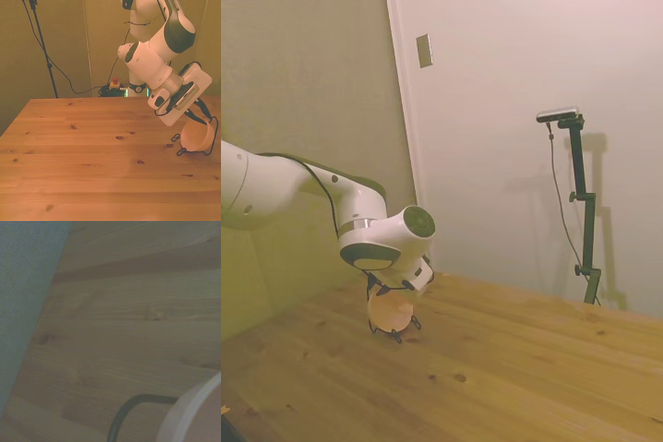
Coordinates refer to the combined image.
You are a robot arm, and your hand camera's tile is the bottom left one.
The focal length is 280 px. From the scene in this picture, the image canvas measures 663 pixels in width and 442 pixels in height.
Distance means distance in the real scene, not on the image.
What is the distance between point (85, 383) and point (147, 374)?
97mm

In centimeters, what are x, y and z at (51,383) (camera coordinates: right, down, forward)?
(-8.7, 7.7, 41.8)

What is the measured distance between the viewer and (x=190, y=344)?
0.29m

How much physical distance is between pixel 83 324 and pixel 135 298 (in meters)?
0.10

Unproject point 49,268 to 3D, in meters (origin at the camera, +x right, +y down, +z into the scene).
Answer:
(-0.122, -0.127, 0.567)

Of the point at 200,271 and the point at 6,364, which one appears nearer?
the point at 200,271

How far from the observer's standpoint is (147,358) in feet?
1.04

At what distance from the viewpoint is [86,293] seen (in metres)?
0.44

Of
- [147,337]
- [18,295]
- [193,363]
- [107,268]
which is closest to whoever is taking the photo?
[193,363]

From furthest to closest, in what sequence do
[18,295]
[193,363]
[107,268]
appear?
[18,295] → [107,268] → [193,363]

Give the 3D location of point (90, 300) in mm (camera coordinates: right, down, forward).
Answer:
(-30, -47, 428)

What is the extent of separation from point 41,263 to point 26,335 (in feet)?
0.48

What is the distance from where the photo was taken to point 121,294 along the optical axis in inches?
15.17

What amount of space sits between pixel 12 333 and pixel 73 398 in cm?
23.3

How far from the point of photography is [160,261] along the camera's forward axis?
14.10 inches

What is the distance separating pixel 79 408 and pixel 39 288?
0.29 m

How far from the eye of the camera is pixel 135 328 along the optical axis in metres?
0.34

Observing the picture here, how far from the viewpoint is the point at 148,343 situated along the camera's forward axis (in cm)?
32.3

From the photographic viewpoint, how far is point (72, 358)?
0.41m

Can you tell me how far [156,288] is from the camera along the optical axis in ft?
1.14

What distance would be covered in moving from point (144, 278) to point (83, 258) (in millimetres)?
163

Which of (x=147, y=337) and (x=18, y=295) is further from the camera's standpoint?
(x=18, y=295)

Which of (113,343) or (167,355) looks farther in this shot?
(113,343)
